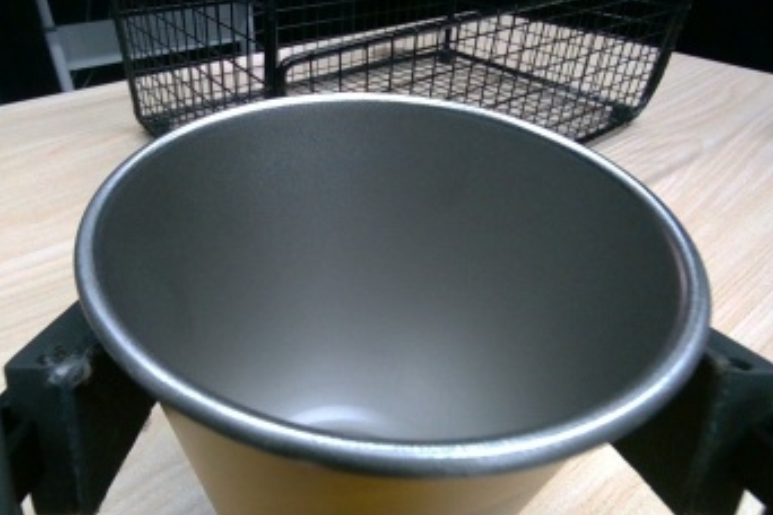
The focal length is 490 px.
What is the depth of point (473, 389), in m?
0.104
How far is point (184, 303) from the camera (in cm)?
9.0
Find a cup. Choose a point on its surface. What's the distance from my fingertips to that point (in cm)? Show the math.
Where the fingertips would meet: at (358, 290), depth ≈ 11.4 cm
Cup: at (392, 269), depth ≈ 11.5 cm
Forward = object depth − fingertip depth = 11.5 − 11.4 = 0.1 cm
Right of the fingertips ≈ 0.8 cm
Down from the fingertips ≈ -0.5 cm
Straight-line distance = √(forward² + right² + down²) = √(0.1² + 0.8² + (-0.5)²) = 0.9 cm
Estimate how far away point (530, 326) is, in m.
0.092
